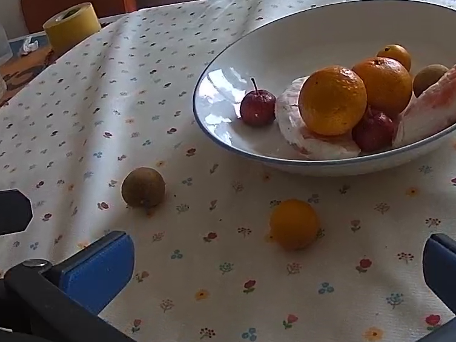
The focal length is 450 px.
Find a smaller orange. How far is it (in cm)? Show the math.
Position in the image: (294, 223)
Edge pixels: (294, 199), (294, 250)
Size in pixels = 250 - 199 = 51 px
Physical size ≈ 2.5 cm
Distance from the camera = focal length × physical size / size in pixels = 450 × 2.5 / 51 = 22.1 cm
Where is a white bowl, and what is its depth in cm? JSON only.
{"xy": [287, 48], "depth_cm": 36.5}
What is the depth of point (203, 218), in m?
0.26
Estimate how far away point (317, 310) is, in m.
0.19
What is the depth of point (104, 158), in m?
0.32
